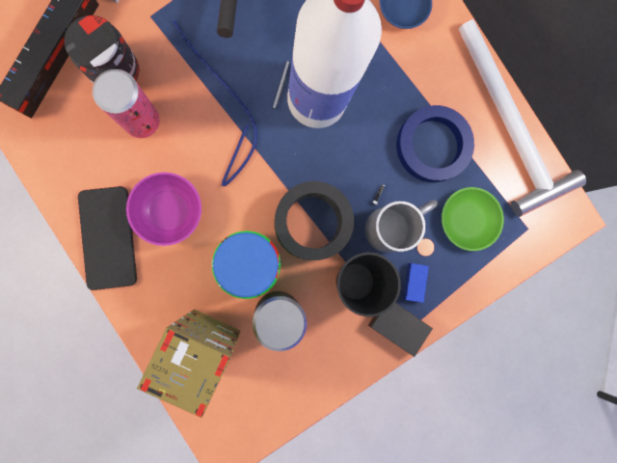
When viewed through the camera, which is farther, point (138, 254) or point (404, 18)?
point (404, 18)

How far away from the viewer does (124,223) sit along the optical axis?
723mm

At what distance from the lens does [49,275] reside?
4.756 feet

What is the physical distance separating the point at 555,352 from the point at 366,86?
1.178 metres

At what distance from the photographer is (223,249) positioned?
2.007 ft

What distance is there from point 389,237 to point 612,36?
490 millimetres

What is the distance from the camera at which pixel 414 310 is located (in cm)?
75.6

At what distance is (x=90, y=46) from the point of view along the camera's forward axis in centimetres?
63.9

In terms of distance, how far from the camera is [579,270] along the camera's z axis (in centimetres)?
157.6

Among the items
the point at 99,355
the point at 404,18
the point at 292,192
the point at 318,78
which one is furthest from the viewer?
the point at 99,355

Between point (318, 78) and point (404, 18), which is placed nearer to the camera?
point (318, 78)

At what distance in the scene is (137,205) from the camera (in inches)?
28.24

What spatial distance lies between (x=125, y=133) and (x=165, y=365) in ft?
1.204

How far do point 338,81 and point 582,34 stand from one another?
557 mm

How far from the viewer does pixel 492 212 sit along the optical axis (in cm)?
76.5

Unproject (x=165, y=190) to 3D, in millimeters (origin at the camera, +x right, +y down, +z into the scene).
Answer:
(-203, -58, 732)

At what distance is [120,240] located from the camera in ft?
2.366

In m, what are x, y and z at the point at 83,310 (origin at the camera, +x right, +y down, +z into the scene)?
(-0.634, 0.221, 1.452)

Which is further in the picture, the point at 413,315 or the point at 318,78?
the point at 413,315

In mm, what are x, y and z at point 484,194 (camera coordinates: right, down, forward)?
(259, -55, 759)

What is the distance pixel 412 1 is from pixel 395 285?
43.5cm

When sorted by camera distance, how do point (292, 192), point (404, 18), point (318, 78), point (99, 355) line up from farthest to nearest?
1. point (99, 355)
2. point (404, 18)
3. point (292, 192)
4. point (318, 78)

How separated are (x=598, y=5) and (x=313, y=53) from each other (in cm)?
56.6
